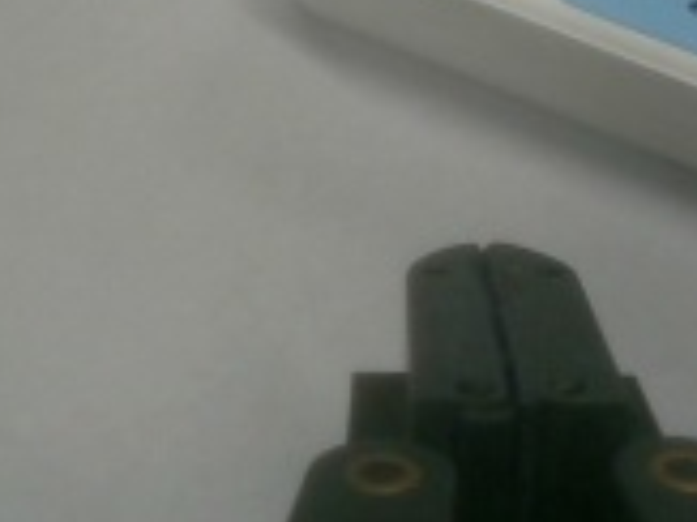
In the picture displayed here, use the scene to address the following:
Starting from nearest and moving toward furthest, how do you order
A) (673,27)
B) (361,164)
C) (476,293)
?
(476,293), (673,27), (361,164)

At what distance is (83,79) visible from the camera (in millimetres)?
191

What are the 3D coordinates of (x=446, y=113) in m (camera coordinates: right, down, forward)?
(0.020, -0.029, 0.182)

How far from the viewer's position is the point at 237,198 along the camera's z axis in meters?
0.180

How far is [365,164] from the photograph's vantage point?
18.0 cm

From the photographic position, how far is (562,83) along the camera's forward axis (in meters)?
0.166

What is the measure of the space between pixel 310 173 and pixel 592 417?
10.8 centimetres

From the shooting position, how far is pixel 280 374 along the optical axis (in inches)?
6.64

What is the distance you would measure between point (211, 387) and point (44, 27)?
8.5 cm

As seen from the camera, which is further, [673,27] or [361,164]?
[361,164]

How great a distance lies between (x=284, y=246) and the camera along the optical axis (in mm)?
176

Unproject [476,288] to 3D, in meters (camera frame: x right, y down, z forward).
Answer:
(0.015, 0.003, 0.106)

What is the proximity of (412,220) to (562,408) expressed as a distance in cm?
9.7

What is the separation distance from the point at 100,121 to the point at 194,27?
0.090 ft

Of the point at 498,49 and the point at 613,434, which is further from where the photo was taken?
the point at 498,49

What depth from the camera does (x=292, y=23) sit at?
0.627ft

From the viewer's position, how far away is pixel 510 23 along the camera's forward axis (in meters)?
0.157

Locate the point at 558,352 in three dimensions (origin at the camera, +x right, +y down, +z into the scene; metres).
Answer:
(0.020, 0.009, 0.088)

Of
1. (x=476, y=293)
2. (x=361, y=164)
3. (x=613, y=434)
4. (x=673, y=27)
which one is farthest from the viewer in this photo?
(x=361, y=164)

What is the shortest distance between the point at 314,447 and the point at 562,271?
0.227 ft

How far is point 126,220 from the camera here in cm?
18.1

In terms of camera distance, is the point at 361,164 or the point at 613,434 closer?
the point at 613,434

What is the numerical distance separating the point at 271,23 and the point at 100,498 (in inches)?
3.85
